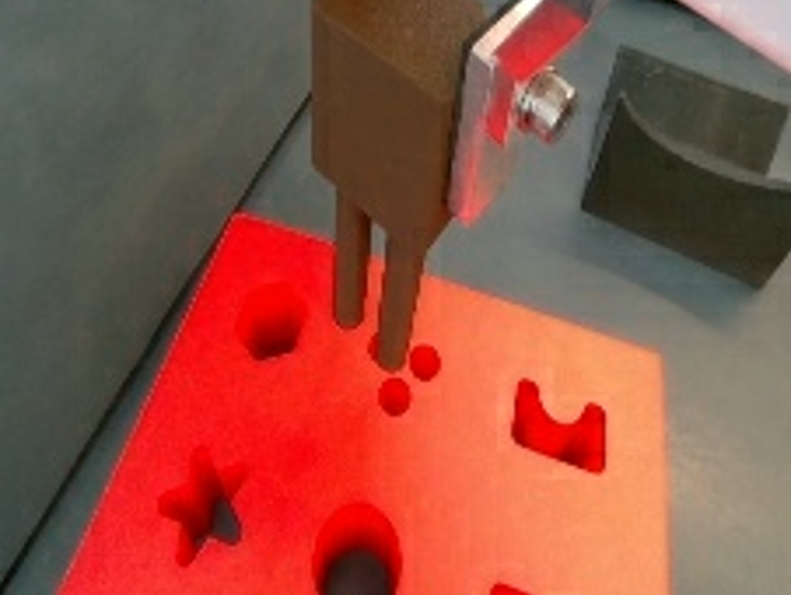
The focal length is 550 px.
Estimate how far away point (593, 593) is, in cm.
21.7
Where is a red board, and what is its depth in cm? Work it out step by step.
Position in the image: (512, 488)
Edge pixels: (127, 446), (663, 446)
Span in pixels = 663 - 127 = 536 px
True span ~ 24.0 cm
Distance = focal length * true span / span in pixels = 550 * 24.0 / 536 = 24.6 cm
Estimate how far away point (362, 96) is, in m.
0.125
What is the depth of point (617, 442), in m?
0.248
